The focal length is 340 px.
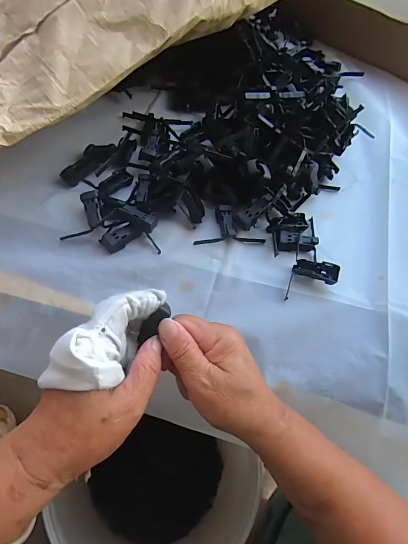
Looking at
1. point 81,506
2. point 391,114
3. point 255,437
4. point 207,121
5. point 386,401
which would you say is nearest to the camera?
point 255,437

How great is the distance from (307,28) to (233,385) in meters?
0.665

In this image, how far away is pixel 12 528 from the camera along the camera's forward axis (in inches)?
7.80

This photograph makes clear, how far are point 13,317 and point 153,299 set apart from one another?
0.604 ft

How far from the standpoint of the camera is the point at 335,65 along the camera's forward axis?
573mm

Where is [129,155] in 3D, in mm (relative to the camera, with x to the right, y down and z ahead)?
(-98, -153, 442)

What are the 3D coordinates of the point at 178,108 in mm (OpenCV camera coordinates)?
(-39, -249, 510)

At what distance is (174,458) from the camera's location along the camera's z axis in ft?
2.052

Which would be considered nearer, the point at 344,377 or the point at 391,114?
the point at 344,377

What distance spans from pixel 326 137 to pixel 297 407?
322 mm

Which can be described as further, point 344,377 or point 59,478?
point 344,377

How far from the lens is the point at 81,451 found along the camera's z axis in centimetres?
20.7

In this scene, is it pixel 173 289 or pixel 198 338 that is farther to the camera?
pixel 173 289

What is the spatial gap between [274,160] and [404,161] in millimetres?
211

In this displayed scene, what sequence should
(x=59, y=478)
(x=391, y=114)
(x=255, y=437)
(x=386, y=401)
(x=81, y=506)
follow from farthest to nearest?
(x=81, y=506), (x=391, y=114), (x=386, y=401), (x=255, y=437), (x=59, y=478)

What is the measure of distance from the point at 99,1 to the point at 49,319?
1.148 ft

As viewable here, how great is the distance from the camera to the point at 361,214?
1.392 feet

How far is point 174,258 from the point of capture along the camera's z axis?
376 mm

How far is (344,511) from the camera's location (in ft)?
0.781

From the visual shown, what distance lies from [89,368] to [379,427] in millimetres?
266

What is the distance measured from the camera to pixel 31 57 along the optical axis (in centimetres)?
35.4

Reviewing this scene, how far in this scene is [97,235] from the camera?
15.11 inches

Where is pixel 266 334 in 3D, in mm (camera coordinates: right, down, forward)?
(64, 64, 342)
